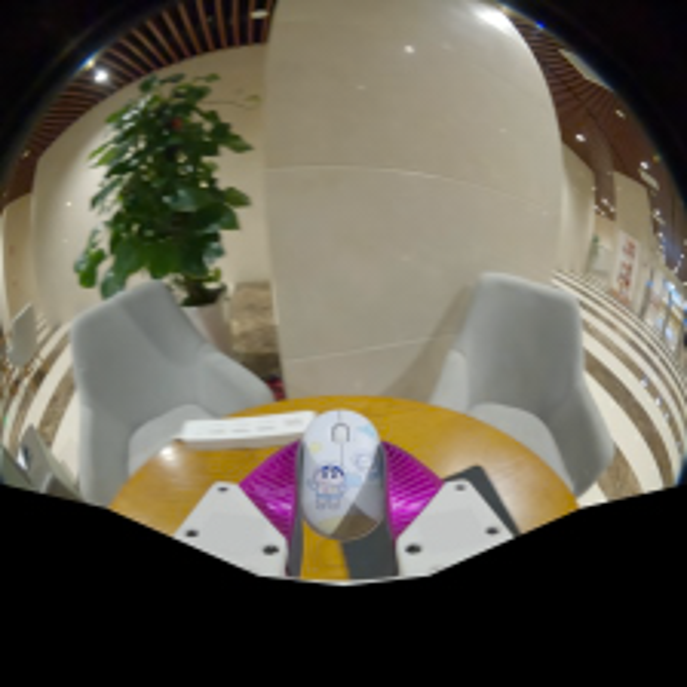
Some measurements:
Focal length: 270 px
what is distance of the spot at (289, 360) to the camera
89.2 centimetres.

How far is the spot at (207, 449) from me, looking through this camera?
38.3 centimetres.

Find which of the spot at (415, 363) and the spot at (161, 369) lies farther from the camera.
The spot at (415, 363).

Nearer to camera: the spot at (142, 326), or the spot at (366, 559)?
The spot at (366, 559).

What is the true 3D distance from the spot at (207, 449) to the spot at (161, 369)?
61.7 centimetres.

how far apart the spot at (176, 197) and the spot at (366, 559)
124.2 centimetres.

Could you estimate how far the spot at (176, 197) is from the camera?
80.6 centimetres.

